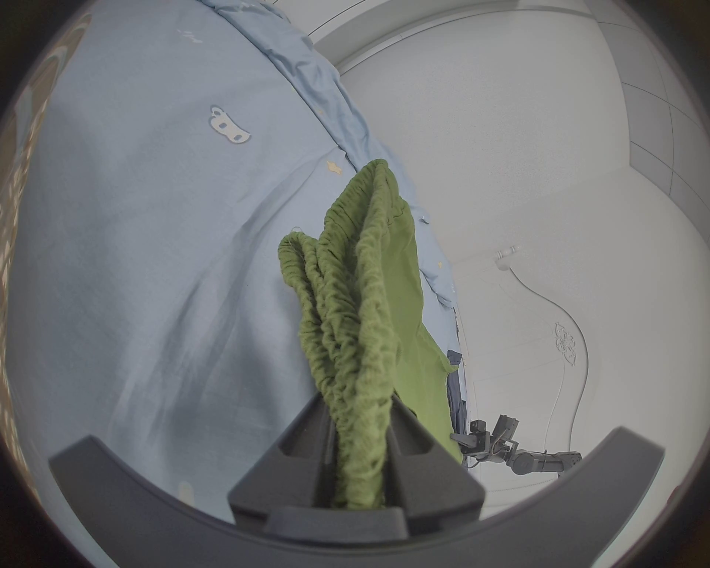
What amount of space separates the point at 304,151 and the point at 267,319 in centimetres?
22.9

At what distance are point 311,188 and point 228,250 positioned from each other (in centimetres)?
14.3

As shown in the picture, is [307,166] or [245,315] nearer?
[245,315]

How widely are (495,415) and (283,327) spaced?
1.031m

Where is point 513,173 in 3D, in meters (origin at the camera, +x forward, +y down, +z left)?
(1.105, -0.878, -1.248)

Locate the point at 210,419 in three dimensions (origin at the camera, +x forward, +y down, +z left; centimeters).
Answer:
(6.5, 6.4, 6.8)

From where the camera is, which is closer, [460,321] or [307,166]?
[307,166]

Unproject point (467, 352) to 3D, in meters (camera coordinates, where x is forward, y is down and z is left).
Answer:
(0.908, 0.365, -0.607)

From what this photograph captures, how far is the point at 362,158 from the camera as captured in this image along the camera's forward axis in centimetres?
39.0

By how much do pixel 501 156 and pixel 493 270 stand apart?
88.7 centimetres

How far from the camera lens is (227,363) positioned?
8.3 centimetres

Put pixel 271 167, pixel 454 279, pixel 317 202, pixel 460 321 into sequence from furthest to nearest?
pixel 454 279, pixel 460 321, pixel 317 202, pixel 271 167

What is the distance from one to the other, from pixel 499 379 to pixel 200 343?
3.594 feet

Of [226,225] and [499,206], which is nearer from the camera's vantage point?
[226,225]

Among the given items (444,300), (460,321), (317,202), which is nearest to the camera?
(317,202)

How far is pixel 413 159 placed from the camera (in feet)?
3.960

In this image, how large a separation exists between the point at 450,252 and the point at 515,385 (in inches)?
43.03

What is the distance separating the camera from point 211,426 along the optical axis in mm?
63

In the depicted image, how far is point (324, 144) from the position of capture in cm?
29.2

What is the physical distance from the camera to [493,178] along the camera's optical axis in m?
1.181

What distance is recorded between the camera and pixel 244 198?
123 mm

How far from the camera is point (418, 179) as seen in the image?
4.306ft

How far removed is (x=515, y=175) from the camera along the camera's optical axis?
1110mm
